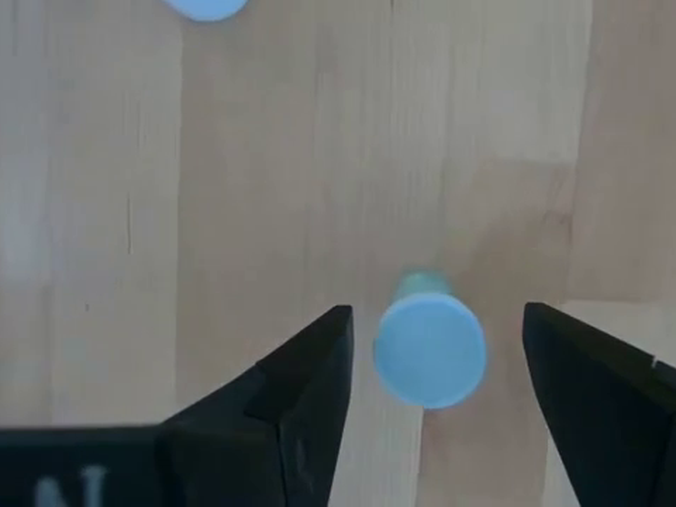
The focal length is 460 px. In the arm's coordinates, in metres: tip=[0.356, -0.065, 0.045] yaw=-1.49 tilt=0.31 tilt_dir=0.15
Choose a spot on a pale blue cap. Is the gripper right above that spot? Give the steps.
Pale blue cap: at (431, 342)
Going straight down, the gripper lands at: (443, 328)
Gap right in the image ~ -0.003 m
Gap up in the image ~ -0.002 m
Image right, in the arm's axes = (cos(yaw), sin(yaw)) = (cos(-1.49), sin(-1.49)) = (0.081, -0.997)
Image up, in the arm's axes = (-sin(yaw), cos(yaw)) = (0.997, 0.081)
Move = gap right * image right + gap up * image up = -0.003 * (0.081, -0.997) + (-0.002) * (0.997, 0.081) = (-0.002, 0.003) m
New position = tip + move = (0.356, -0.065) + (-0.002, 0.003) = (0.354, -0.062) m
Length of the move = sqrt((-0.002)**2 + 0.003**2) = 0.004 m
Lined up (within 0.02 m)? 0.004 < 0.02, so yes
